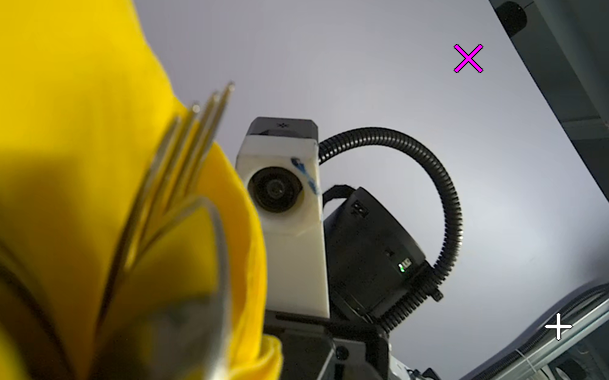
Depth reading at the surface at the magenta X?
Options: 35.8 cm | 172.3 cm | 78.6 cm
78.6 cm
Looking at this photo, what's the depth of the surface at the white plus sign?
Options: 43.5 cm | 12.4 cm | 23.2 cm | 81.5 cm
81.5 cm
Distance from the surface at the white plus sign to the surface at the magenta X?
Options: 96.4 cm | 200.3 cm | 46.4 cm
46.4 cm
